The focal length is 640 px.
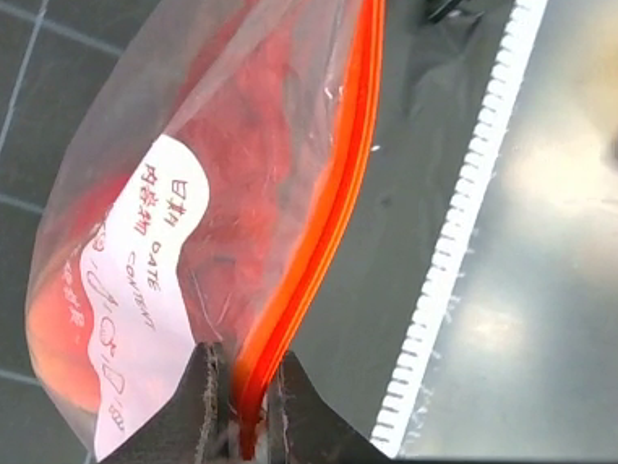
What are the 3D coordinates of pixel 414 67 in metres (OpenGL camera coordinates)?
(0.073, 0.114, -0.460)

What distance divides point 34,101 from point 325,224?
12.68 inches

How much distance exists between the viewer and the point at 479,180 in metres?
0.48

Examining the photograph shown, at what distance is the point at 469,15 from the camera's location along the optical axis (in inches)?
18.48

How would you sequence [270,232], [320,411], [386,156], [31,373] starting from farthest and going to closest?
[386,156] > [31,373] > [270,232] > [320,411]

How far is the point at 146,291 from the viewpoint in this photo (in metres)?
0.15

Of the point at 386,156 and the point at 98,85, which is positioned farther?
the point at 386,156

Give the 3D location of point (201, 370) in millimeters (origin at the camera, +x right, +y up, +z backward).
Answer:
(-19, -25, -112)

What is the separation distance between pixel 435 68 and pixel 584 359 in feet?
0.84

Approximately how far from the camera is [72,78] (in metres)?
0.39

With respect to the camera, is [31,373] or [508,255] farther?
[508,255]

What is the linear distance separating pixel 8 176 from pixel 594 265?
43.2cm

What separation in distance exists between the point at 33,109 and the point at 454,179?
29.0 cm

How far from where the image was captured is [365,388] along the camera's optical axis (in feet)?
1.50

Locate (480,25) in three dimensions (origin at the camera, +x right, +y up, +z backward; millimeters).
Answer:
(122, 147, -473)

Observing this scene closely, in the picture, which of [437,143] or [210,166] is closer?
[210,166]

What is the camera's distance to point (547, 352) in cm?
50.3

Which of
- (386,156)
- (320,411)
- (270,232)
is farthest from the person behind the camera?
(386,156)

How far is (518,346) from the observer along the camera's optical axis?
494 millimetres

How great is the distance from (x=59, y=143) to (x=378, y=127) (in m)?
0.21

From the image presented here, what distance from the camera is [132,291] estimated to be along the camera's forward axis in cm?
15.9

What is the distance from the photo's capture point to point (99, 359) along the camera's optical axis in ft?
0.60

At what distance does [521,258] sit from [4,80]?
37.9 cm
